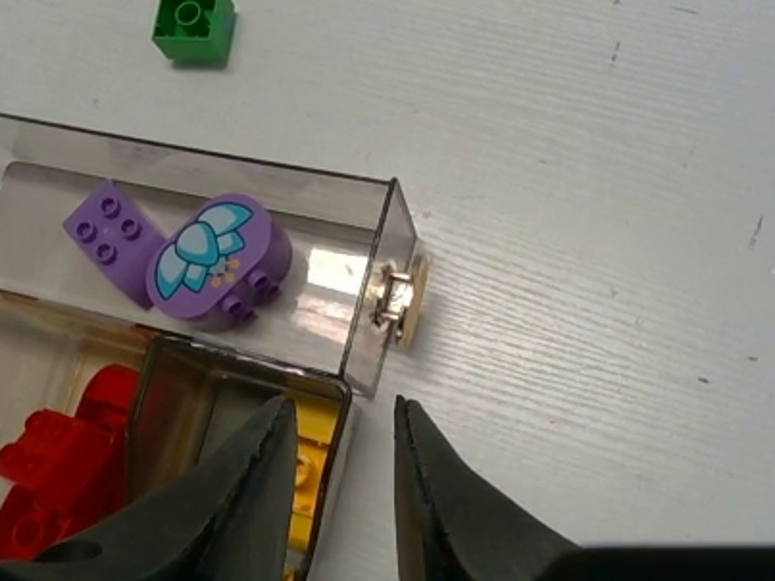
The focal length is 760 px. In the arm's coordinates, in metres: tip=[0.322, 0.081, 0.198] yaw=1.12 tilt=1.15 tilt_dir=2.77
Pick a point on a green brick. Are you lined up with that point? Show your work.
Green brick: at (193, 29)
Where the gripper would land if lowered vertically: (435, 480)
Offset right in the picture ≈ -0.116 m
Offset up in the picture ≈ 0.218 m
Picture right, in the arm's axes = (cos(yaw), sin(yaw)) = (cos(1.12), sin(1.12)) = (0.436, 0.900)
Picture up, in the arm's axes = (-sin(yaw), cos(yaw)) = (-0.900, 0.436)
Move = offset right × picture right + offset up × picture up = -0.116 × (0.436, 0.900) + 0.218 × (-0.900, 0.436) = (-0.247, -0.009) m
Target = tip + move = (0.322, 0.081) + (-0.247, -0.009) = (0.075, 0.072) m
Length of the move = √((-0.247)² + (-0.009)²) = 0.247 m
Lined up (within 0.02 m)? 0.247 ≥ 0.02, so no
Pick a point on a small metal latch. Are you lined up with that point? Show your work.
Small metal latch: at (399, 308)
Where the gripper would land if lowered vertically: (435, 480)
Offset right in the picture ≈ -0.009 m
Offset up in the picture ≈ 0.065 m
Picture right, in the arm's axes = (cos(yaw), sin(yaw)) = (cos(1.12), sin(1.12)) = (0.436, 0.900)
Picture up, in the arm's axes = (-sin(yaw), cos(yaw)) = (-0.900, 0.436)
Move = offset right × picture right + offset up × picture up = -0.009 × (0.436, 0.900) + 0.065 × (-0.900, 0.436) = (-0.062, 0.020) m
Target = tip + move = (0.322, 0.081) + (-0.062, 0.020) = (0.260, 0.101) m
Length of the move = √((-0.062)² + 0.020²) = 0.065 m
Lined up (within 0.02 m)? 0.065 ≥ 0.02, so no
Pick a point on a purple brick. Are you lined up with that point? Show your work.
Purple brick: at (108, 226)
Where the gripper would land if lowered vertically: (435, 480)
Offset right in the picture ≈ -0.151 m
Offset up in the picture ≈ 0.116 m
Picture right, in the arm's axes = (cos(yaw), sin(yaw)) = (cos(1.12), sin(1.12)) = (0.436, 0.900)
Picture up, in the arm's axes = (-sin(yaw), cos(yaw)) = (-0.900, 0.436)
Move = offset right × picture right + offset up × picture up = -0.151 × (0.436, 0.900) + 0.116 × (-0.900, 0.436) = (-0.170, -0.085) m
Target = tip + move = (0.322, 0.081) + (-0.170, -0.085) = (0.152, -0.004) m
Length of the move = √((-0.170)² + (-0.085)²) = 0.190 m
Lined up (within 0.02 m)? 0.190 ≥ 0.02, so no
